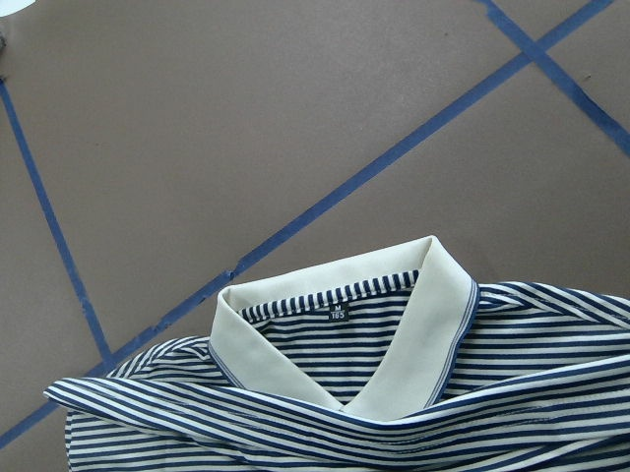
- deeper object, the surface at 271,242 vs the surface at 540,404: the surface at 271,242
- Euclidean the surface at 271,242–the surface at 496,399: 18.5 centimeters
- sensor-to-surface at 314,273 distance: 30.6 centimeters
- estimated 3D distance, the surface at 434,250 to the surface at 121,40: 36.9 centimeters
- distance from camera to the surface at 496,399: 24.5 centimeters
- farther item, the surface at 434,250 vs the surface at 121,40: the surface at 121,40
